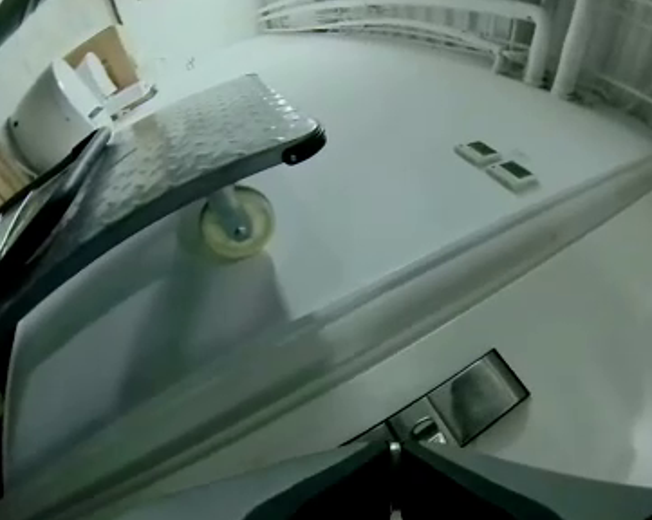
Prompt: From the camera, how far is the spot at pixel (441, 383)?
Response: Somewhere near 25.3 centimetres.

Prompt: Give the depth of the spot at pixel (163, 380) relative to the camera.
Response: I'd estimate 37.8 centimetres.

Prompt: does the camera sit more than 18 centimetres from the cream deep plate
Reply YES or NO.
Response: I'd need a view that shows the cream deep plate, and this one doesn't.

